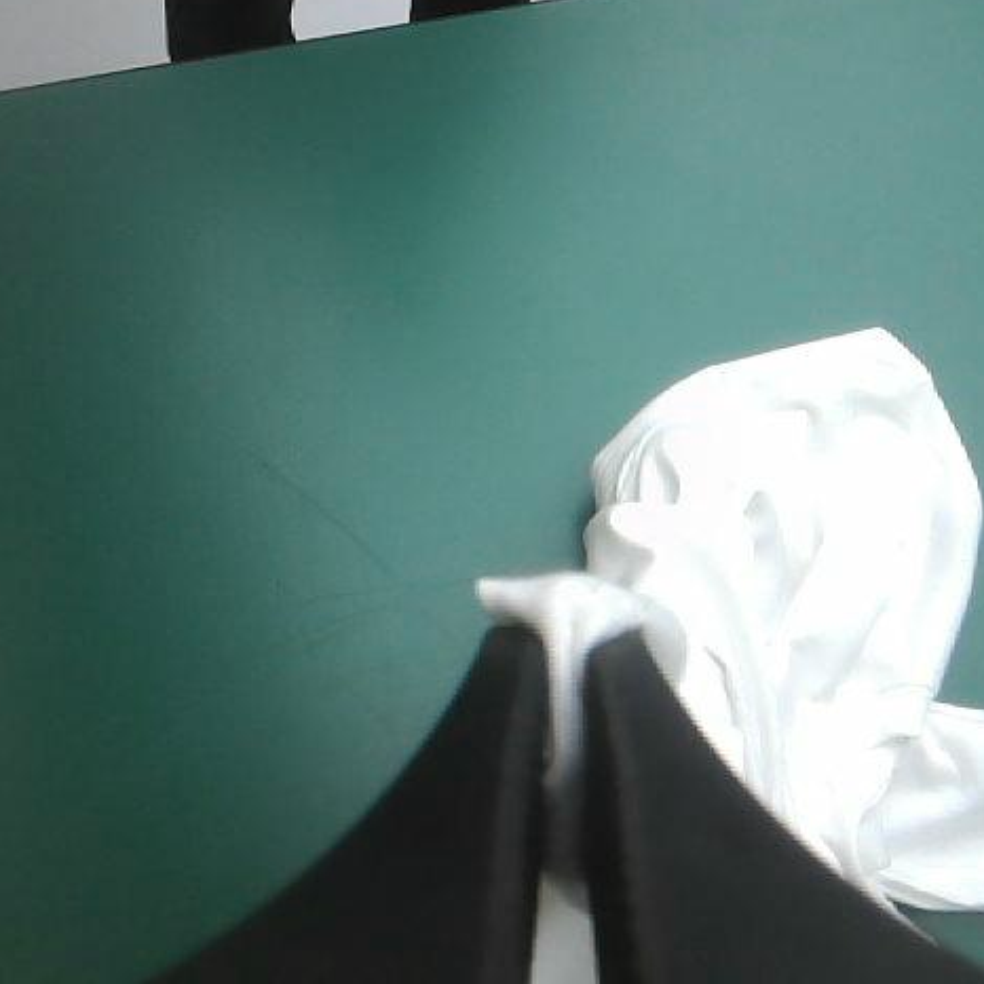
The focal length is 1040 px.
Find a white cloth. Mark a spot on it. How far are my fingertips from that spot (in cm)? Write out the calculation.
Where the fingertips would meet: at (577, 699), depth ~ 12.0 cm
White cloth: at (786, 524), depth ~ 41.4 cm
Forward = object depth - fingertip depth = 41.4 - 12.0 = 29.4 cm
Right of the fingertips ~ 8.7 cm
Down from the fingertips ~ 0.8 cm
Straight-line distance = sqrt(forward**2 + right**2 + down**2) = sqrt(29.4**2 + 8.7**2 + 0.8**2) = 30.7 cm
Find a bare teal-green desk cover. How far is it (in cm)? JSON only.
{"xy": [279, 338], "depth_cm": 48.0}
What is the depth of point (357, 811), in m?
0.386
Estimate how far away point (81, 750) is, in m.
0.387
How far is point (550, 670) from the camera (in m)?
0.107
